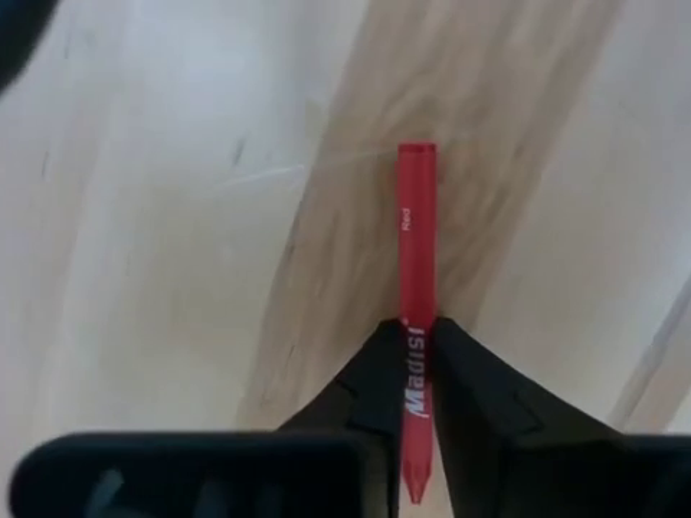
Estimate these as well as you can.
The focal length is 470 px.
In the plane normal to the approach direction, the tool must move to align with the red crayon seen at <412, 311> by 0.3 cm to the left and 1.5 cm up.
